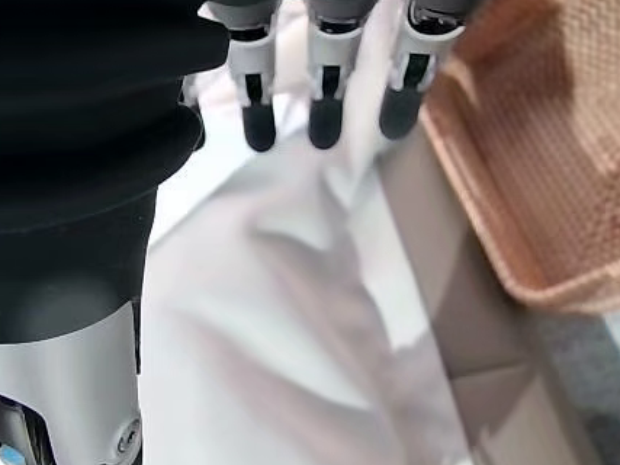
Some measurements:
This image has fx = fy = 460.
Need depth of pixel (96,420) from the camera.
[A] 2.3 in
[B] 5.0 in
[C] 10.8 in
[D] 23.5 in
A
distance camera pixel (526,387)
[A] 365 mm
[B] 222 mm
A
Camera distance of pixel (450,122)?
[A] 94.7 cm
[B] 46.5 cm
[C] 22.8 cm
B
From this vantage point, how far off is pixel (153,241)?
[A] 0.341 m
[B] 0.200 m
A
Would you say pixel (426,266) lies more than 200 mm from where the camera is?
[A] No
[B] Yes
B
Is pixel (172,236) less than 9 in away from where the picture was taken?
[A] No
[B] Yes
A
